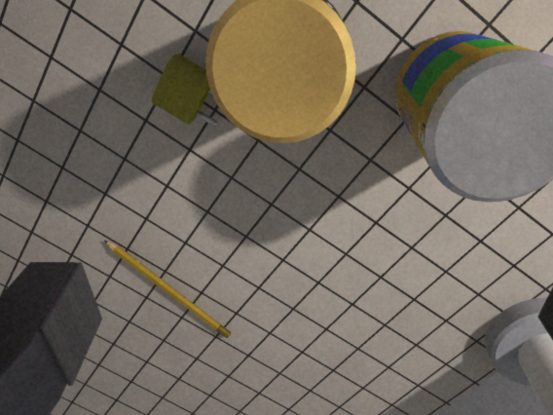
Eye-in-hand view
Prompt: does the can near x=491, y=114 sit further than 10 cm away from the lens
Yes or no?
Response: Yes.

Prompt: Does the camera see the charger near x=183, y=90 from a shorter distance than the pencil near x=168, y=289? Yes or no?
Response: Yes.

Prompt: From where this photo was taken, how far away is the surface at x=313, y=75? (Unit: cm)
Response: Somewhere near 18.0 cm.

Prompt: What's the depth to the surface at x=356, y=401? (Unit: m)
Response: Roughly 0.445 m.

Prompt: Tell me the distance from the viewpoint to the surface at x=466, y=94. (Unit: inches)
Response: Close to 7.4 in.

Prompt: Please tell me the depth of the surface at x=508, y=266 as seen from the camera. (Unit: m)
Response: Its depth is about 0.351 m.

